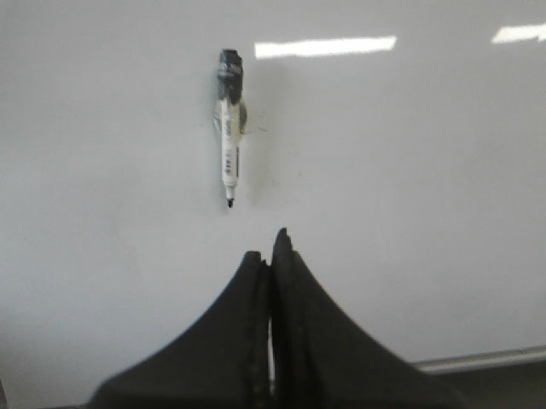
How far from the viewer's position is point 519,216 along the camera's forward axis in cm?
43.2

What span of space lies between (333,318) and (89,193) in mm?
358

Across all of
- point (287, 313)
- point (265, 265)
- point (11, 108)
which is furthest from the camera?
point (11, 108)

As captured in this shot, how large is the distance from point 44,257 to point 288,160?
9.86 inches

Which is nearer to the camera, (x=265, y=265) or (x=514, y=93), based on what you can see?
(x=265, y=265)

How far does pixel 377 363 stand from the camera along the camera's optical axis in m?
0.066

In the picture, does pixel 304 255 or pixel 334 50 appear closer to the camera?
pixel 334 50

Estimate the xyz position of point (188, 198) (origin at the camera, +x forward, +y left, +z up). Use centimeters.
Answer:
(40.0, 8.2, -1.2)

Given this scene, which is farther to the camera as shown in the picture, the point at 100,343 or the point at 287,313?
the point at 100,343

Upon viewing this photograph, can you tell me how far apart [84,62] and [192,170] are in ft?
0.425

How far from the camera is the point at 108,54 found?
1.189ft

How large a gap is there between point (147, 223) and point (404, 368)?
0.366 metres

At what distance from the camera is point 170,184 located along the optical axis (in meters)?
0.395

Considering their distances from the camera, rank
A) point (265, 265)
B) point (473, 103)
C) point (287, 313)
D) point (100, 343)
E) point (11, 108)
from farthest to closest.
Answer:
point (100, 343) > point (473, 103) > point (11, 108) > point (265, 265) > point (287, 313)

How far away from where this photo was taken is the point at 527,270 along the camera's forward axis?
1.466 feet

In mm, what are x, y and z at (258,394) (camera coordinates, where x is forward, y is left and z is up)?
(61, 2, -30)

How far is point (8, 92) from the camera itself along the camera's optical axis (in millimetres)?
363

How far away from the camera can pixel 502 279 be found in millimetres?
447

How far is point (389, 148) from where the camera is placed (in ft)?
1.330

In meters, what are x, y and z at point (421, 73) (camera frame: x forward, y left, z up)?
(0.390, -0.136, 0.104)

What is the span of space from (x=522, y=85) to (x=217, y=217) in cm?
31.7

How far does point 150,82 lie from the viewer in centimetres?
37.1

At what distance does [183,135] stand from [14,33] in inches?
6.31
